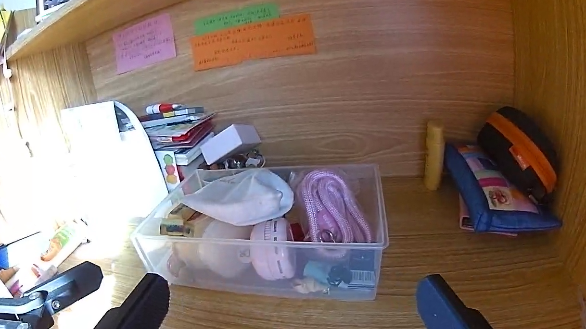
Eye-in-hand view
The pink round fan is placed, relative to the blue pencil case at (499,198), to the left in this shot.
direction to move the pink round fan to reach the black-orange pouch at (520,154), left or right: right
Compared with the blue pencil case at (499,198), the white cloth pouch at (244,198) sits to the left in the photo.
